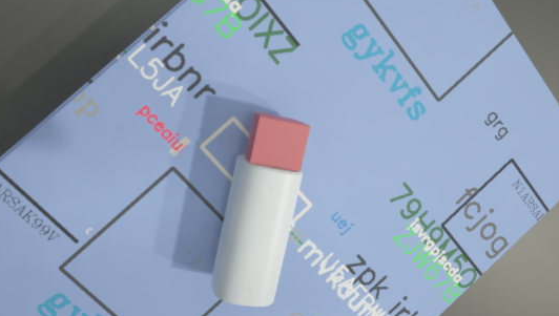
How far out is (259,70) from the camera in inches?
6.52

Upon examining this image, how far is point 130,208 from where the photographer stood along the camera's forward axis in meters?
0.165

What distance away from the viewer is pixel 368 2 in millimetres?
169

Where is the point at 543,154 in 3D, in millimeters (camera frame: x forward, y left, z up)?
(196, -95, 1)

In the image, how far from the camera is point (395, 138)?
7.12 inches

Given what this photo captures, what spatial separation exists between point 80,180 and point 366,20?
0.099 meters

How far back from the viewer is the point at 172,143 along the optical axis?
6.45 inches

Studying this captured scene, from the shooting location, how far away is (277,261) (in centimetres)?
15.9

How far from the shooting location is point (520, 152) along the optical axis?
0.194m

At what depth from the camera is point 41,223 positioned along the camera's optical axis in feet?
0.523

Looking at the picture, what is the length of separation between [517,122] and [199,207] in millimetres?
114

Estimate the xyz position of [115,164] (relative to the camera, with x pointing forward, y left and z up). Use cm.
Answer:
(16.1, 4.8, -0.2)

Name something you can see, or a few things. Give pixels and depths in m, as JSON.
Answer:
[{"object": "book", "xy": [161, 147], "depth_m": 0.163}, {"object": "plug", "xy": [260, 211], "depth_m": 0.154}]
